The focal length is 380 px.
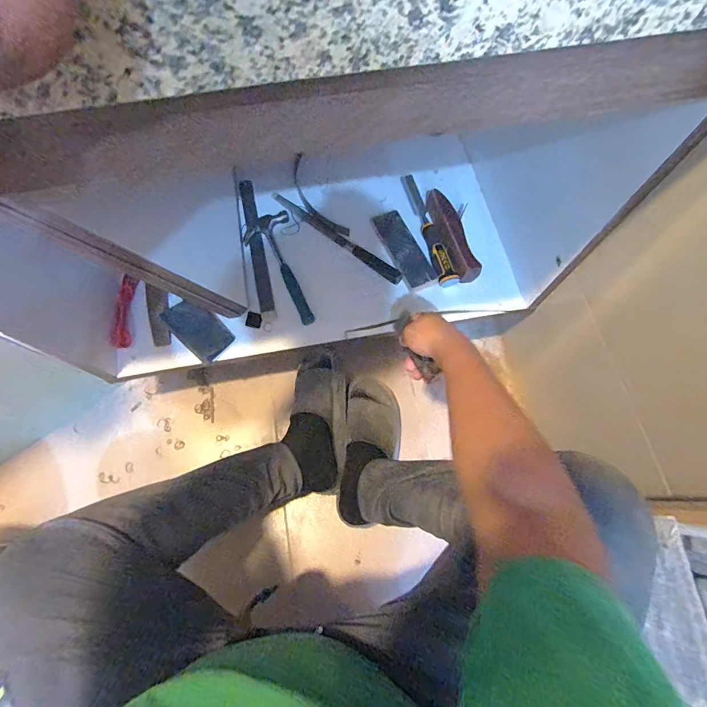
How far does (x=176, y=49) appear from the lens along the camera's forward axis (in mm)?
199

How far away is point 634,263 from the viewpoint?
1.615 ft

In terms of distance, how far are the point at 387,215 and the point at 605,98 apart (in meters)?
0.499

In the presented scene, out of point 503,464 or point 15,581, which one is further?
point 15,581

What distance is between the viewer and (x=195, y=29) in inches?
7.58

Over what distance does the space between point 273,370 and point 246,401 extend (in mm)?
87

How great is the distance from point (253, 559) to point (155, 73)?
74.1 cm

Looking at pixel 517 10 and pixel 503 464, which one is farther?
pixel 503 464

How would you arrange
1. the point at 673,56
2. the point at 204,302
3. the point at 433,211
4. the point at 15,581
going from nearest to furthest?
the point at 673,56, the point at 15,581, the point at 204,302, the point at 433,211

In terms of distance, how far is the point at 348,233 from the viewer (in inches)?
30.16

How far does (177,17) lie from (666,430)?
2.145 ft

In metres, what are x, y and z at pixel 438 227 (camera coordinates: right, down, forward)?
(0.169, -0.251, 0.761)

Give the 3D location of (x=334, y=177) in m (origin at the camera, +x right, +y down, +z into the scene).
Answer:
(-0.043, -0.392, 0.848)

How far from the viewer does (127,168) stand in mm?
600

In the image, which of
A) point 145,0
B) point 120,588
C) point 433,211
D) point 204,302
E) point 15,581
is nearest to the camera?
point 145,0

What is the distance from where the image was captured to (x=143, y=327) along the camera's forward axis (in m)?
0.704

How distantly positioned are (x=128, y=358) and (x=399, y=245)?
0.550m

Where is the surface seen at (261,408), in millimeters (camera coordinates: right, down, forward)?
(-196, 118, 817)

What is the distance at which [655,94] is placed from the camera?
0.314 m

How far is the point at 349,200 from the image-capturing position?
80.3 cm

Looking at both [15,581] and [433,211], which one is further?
[433,211]

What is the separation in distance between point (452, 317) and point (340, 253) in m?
0.251

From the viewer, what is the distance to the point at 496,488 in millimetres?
313
